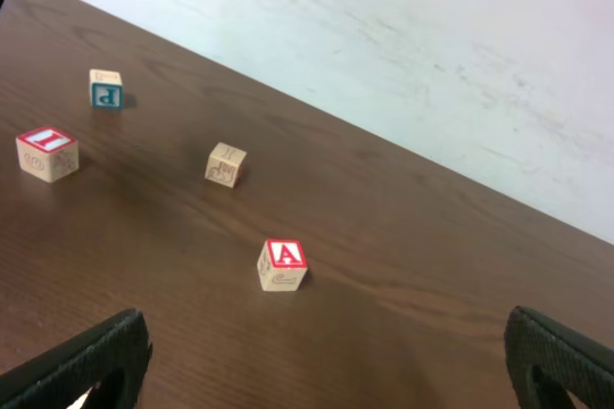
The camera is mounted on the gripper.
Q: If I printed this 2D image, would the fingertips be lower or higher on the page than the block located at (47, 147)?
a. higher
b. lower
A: b
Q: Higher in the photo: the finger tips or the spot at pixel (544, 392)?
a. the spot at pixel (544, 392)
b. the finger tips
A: b
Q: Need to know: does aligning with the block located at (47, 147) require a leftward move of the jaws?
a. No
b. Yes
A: b
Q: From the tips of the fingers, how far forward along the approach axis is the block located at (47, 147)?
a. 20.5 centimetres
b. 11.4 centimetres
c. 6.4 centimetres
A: a
